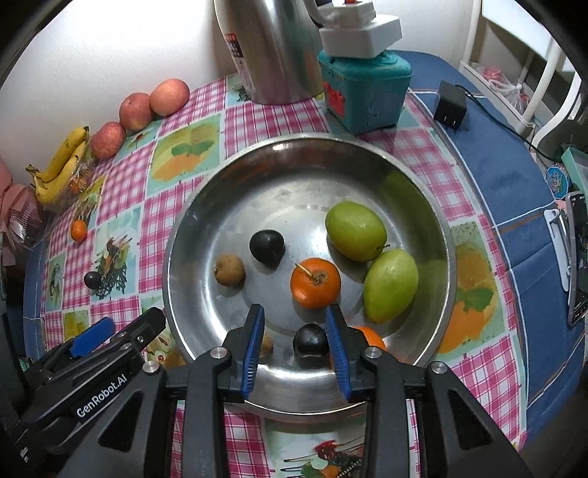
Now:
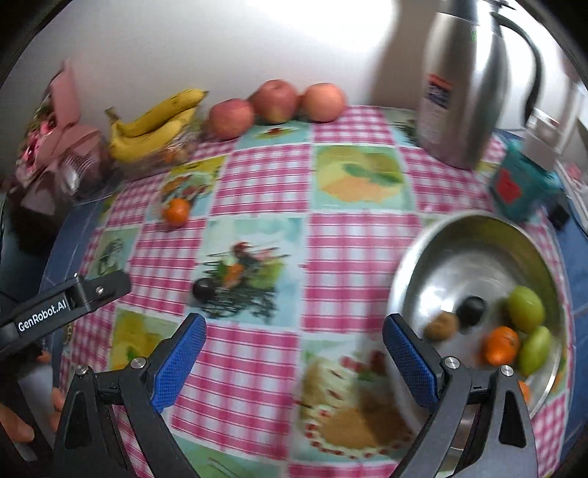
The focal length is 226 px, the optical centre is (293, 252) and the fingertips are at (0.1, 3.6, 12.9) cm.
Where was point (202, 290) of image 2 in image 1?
[90, 282]
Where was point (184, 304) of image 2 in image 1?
[89, 295]
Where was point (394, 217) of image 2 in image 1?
[201, 178]
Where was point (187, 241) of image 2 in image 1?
[87, 249]
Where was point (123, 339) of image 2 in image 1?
[68, 335]
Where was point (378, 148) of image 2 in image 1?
[205, 120]
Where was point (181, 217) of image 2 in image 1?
[80, 234]
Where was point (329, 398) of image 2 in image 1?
[161, 345]
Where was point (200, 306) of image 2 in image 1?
[96, 292]
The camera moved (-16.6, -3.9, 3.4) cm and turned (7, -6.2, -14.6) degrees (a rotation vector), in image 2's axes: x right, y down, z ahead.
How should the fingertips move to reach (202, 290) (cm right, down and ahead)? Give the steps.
In image 1: (90, 282)
Lens distortion: too large to triangulate
Depth: about 19.9 cm
Right of the camera: about -8.5 cm
Down from the camera: about 3.5 cm
From the fingertips = (right, down, depth) - fingertips = (-8.5, 3.5, 19.9) - (0.1, 3.6, 12.9) = (-8.6, -0.1, 7.0) cm
Between the fingers? no
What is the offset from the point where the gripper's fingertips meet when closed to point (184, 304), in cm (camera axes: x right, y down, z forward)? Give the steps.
In image 1: (89, 295)
Lens distortion: too large to triangulate
Depth: about 21.7 cm
Right of the camera: about -11.6 cm
Down from the camera: about 5.5 cm
From the fingertips = (right, down, depth) - fingertips = (-11.6, 5.5, 21.7) - (0.1, 3.6, 12.9) = (-11.7, 1.9, 8.8) cm
Between the fingers? no
